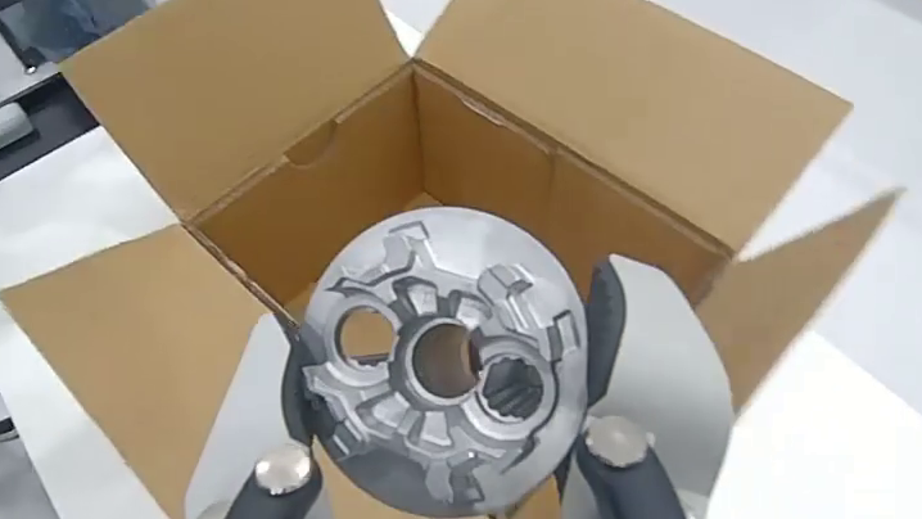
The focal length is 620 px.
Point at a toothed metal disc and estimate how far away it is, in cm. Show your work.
Location: (464, 407)
Edge pixels: (443, 207), (443, 515)
Apparent size = 515 - 207 = 308 px
Actual size ≈ 5.4 cm
Distance = focal length × actual size / apparent size = 620 × 5.4 / 308 = 10.9 cm
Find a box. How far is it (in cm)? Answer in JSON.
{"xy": [270, 100], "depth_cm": 45.2}
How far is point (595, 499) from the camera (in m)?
0.08
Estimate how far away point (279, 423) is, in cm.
9.6
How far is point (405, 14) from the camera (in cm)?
172.5
